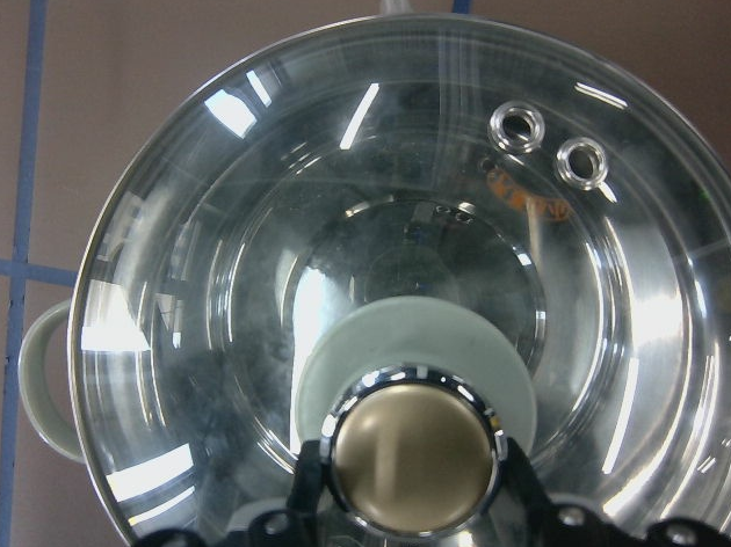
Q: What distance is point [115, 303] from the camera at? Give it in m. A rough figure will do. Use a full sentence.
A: Point [115, 303] lies at roughly 0.19 meters from the camera.
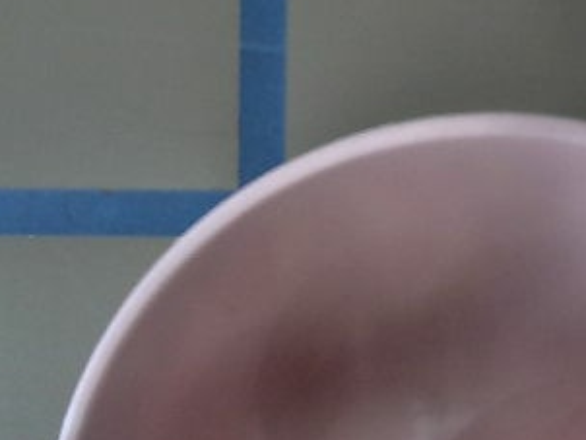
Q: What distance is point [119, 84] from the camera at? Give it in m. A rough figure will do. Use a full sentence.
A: Point [119, 84] lies at roughly 0.20 meters from the camera.
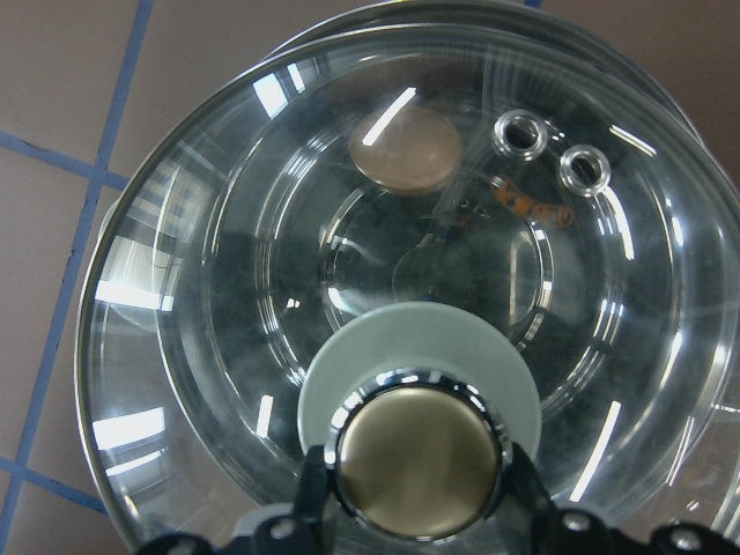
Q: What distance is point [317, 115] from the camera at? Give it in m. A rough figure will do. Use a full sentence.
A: Point [317, 115] lies at roughly 0.23 meters from the camera.
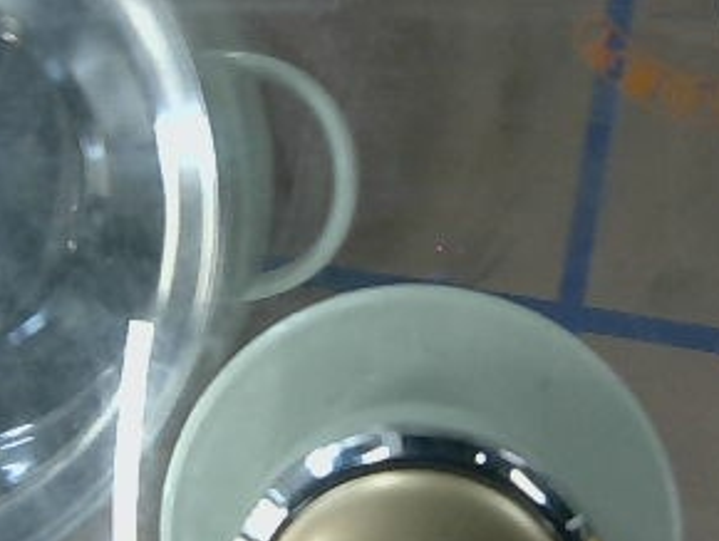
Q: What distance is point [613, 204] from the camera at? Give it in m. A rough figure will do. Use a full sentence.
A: Point [613, 204] lies at roughly 0.41 meters from the camera.
